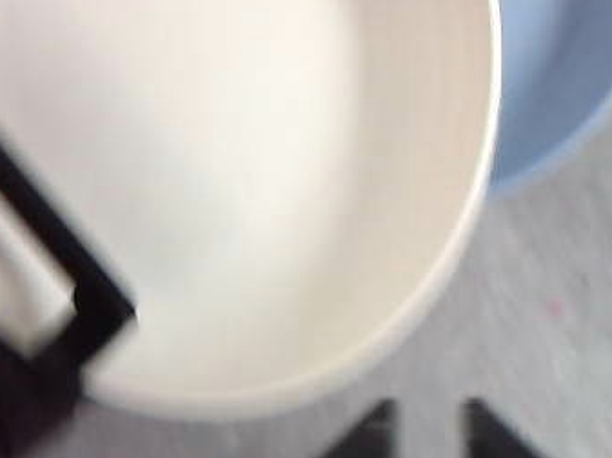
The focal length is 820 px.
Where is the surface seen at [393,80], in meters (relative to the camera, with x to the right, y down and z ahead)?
(0.023, -0.040, 0.222)

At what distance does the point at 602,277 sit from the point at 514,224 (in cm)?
6.5

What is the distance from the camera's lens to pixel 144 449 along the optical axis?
0.968ft

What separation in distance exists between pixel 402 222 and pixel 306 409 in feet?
0.451

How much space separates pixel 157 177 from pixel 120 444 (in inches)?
3.76

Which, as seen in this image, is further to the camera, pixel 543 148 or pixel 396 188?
pixel 543 148

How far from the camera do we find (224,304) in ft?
0.838

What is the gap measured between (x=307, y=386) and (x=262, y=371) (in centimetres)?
1.8

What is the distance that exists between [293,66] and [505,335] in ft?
0.694

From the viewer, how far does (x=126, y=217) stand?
0.267 m

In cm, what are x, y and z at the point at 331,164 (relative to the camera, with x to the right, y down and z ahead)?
(0.7, -1.8, 23.6)

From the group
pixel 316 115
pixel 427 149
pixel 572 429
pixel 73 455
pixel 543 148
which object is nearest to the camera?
pixel 427 149

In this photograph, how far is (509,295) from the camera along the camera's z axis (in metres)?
0.412

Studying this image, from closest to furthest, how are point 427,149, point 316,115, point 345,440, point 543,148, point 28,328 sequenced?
point 345,440 → point 427,149 → point 316,115 → point 28,328 → point 543,148

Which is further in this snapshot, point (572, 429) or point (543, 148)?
point (572, 429)

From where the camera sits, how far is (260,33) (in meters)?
0.244

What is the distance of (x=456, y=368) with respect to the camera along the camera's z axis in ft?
1.230

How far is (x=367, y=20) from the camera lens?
22.5 cm

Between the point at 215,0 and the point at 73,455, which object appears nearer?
the point at 215,0

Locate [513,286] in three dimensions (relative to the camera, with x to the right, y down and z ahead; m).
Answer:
(0.107, 0.030, 0.417)

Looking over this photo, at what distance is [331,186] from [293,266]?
2.6 cm

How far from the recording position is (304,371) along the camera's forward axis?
0.228 metres

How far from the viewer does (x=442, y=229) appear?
20.6cm
